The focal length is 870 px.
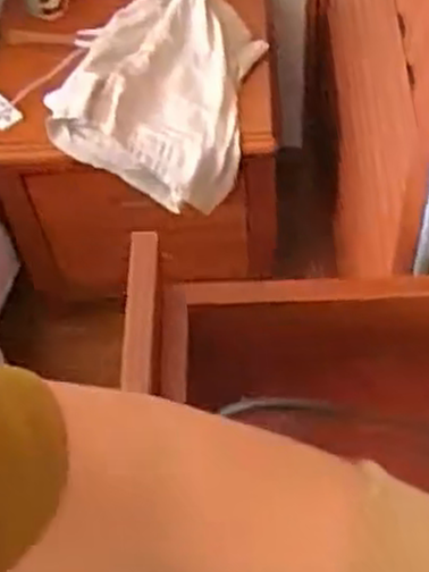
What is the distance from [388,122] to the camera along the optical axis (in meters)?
1.273

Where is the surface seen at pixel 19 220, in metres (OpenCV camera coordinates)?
(-0.270, -0.091, 1.254)

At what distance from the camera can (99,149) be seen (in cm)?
114.1

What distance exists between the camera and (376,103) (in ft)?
4.188

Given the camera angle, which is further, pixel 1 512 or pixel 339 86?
pixel 339 86

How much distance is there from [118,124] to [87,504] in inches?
34.43

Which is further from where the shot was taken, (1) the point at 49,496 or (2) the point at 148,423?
(2) the point at 148,423

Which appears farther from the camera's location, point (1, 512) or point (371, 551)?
point (371, 551)

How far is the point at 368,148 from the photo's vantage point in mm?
1302

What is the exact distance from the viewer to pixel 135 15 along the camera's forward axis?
1216 mm

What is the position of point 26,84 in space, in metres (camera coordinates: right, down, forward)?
(-0.246, -0.266, 1.189)

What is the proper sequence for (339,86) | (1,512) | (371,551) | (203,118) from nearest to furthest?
(1,512), (371,551), (203,118), (339,86)

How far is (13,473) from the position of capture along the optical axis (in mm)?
276

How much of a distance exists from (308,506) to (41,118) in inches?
37.33

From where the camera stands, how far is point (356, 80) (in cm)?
127.4

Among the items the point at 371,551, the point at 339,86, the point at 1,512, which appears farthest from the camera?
the point at 339,86

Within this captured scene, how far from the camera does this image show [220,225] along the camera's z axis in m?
1.321

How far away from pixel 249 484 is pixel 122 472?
4.4cm

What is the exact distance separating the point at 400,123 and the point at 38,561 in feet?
3.472

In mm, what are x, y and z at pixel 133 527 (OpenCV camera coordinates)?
(-28, 84, 307)

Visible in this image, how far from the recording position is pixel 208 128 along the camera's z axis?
1118 millimetres

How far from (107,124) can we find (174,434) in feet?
2.837

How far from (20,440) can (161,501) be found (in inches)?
2.24
